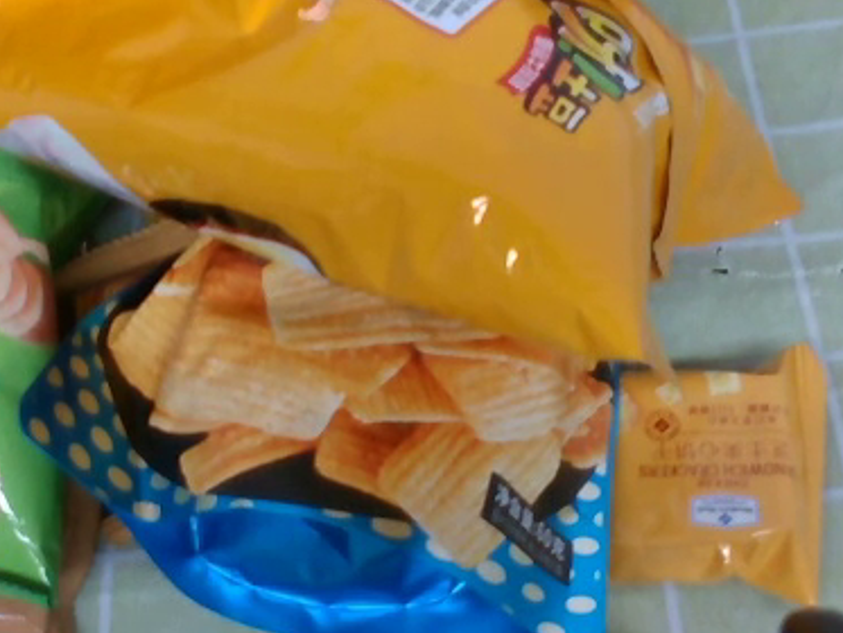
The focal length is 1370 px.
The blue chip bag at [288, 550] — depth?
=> about 30.3 cm
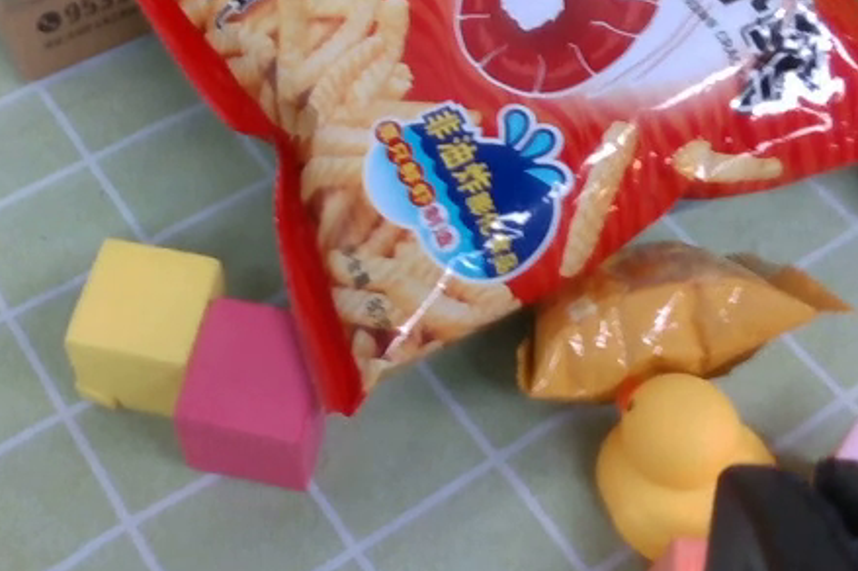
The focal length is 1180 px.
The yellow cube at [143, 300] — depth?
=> about 33.4 cm
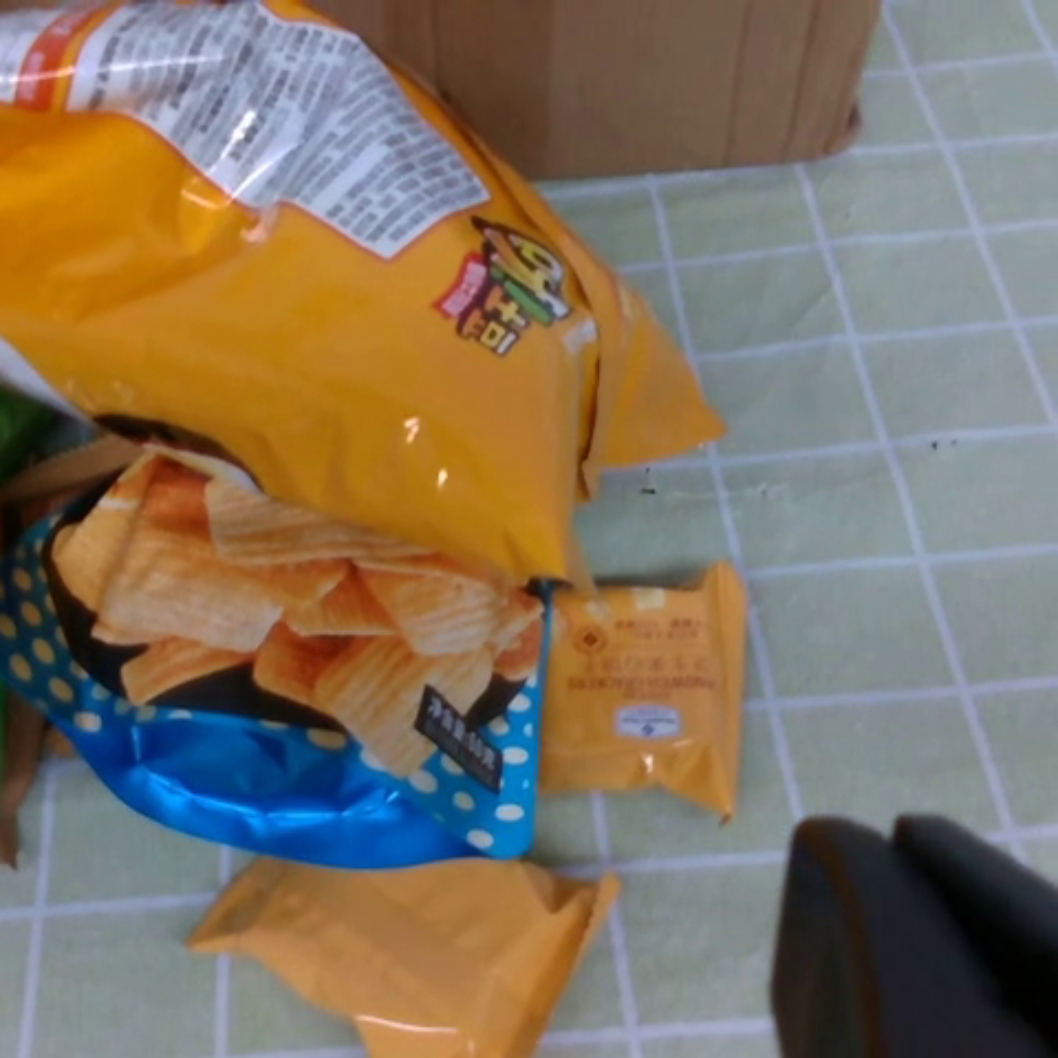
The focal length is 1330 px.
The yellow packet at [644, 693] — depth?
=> about 32.2 cm
